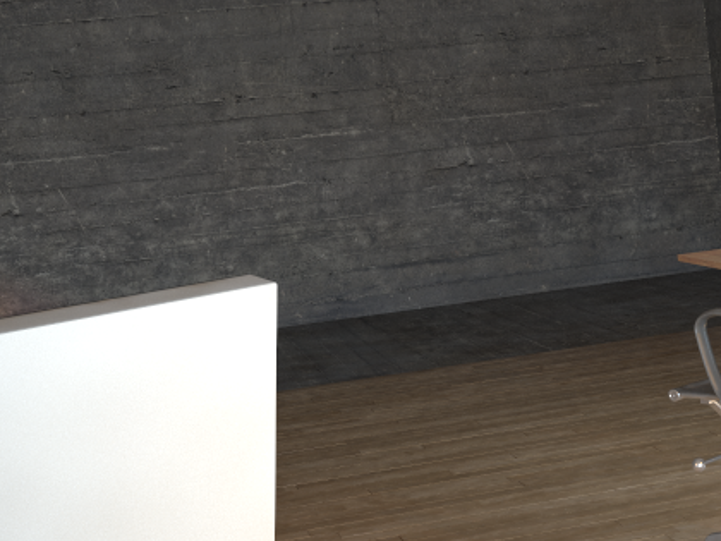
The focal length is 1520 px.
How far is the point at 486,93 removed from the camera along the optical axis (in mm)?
10479

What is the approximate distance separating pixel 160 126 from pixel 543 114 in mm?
2622

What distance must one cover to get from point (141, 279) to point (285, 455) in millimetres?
4477

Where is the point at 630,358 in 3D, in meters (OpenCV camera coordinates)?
(1.26, 0.41, 7.11)

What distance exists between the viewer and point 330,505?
507cm

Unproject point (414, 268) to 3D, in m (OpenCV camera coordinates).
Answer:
(0.37, -0.02, 10.49)

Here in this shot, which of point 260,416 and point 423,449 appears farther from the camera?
point 423,449

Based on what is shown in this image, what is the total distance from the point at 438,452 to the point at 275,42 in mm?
5141

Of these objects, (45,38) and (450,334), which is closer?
(450,334)

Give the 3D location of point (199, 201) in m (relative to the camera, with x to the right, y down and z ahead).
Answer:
(-1.05, -0.46, 10.22)

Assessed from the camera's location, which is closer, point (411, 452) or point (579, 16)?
point (411, 452)

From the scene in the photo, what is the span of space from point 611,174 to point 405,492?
19.5ft

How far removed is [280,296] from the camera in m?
10.4

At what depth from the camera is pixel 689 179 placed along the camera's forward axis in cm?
1077

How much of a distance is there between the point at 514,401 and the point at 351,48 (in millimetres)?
4434

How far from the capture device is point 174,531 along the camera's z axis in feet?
3.21

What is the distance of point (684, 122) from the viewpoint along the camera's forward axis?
1073 cm

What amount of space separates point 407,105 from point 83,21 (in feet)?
7.25

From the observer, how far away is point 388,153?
10398 mm

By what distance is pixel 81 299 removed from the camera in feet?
33.3

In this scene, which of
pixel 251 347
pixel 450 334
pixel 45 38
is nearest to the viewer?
pixel 251 347

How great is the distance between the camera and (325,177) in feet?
33.9

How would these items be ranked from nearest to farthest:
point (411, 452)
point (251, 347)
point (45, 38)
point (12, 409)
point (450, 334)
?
1. point (12, 409)
2. point (251, 347)
3. point (411, 452)
4. point (450, 334)
5. point (45, 38)
